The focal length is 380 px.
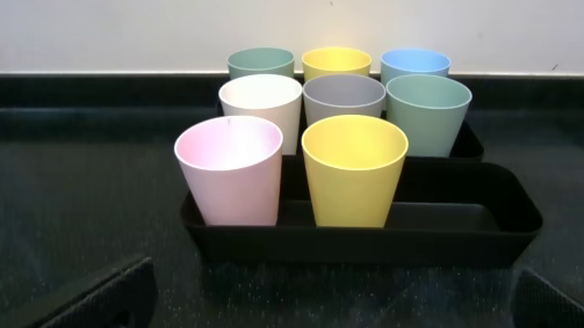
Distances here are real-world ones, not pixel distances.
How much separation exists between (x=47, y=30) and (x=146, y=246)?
0.372 m

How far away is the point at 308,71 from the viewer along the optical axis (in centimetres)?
42.7

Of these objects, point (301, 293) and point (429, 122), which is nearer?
point (301, 293)

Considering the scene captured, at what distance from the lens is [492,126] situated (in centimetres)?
44.5

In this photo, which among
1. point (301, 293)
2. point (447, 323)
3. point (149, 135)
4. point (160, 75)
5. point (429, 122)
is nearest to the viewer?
point (447, 323)

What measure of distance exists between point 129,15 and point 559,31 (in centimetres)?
52.7

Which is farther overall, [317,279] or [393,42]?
[393,42]

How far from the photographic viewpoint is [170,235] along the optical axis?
12.88 inches

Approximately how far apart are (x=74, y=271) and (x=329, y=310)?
0.199m

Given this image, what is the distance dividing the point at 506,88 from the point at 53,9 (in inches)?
22.89

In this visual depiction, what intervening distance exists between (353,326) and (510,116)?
0.365 meters

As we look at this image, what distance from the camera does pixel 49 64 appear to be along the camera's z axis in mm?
538

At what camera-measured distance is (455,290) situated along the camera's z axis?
26.3 centimetres

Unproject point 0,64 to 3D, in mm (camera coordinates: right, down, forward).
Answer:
(-405, -139, 547)

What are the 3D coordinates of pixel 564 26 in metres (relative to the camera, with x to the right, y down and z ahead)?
(0.322, -0.163, 0.423)

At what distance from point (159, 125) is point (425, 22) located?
353 mm

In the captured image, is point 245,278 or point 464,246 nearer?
point 464,246

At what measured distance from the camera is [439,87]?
35.6 centimetres

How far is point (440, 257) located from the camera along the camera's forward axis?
264 mm

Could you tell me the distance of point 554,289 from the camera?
0.080 metres

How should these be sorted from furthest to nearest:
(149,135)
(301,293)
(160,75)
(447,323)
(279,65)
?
1. (160,75)
2. (149,135)
3. (279,65)
4. (301,293)
5. (447,323)

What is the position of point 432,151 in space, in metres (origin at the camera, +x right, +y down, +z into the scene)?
(0.128, -0.012, 0.335)

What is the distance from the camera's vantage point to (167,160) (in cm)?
42.7
